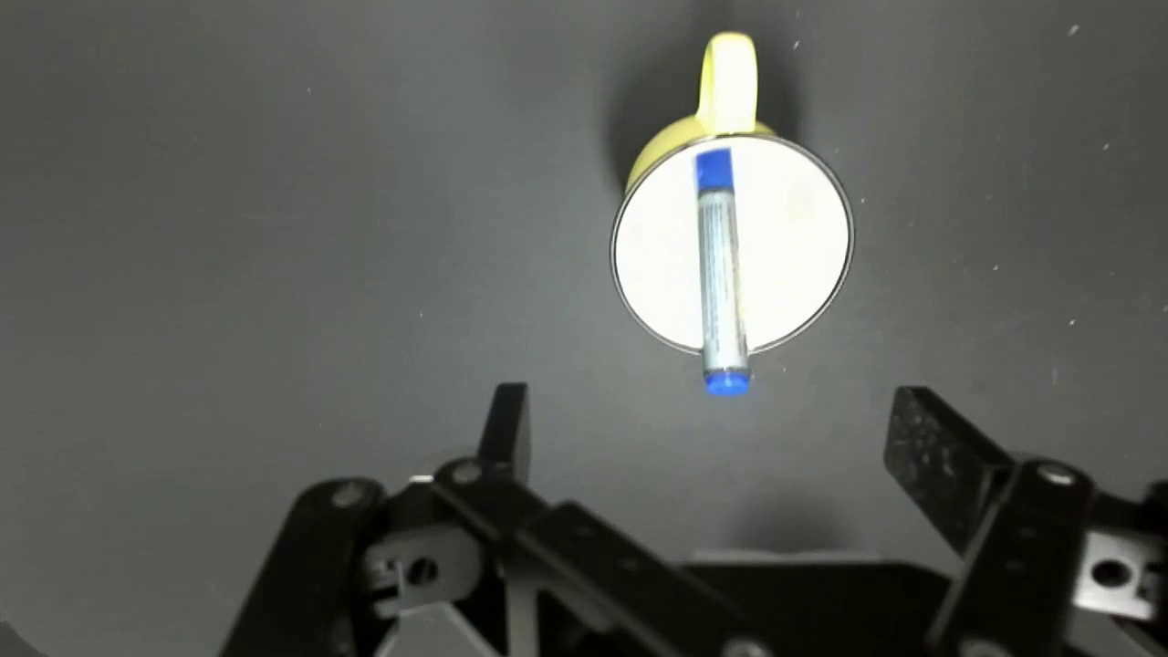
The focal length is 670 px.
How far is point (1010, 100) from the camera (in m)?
0.32
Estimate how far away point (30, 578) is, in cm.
52.5
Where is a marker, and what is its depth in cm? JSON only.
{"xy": [721, 275], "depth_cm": 28.1}
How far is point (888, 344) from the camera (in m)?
0.38
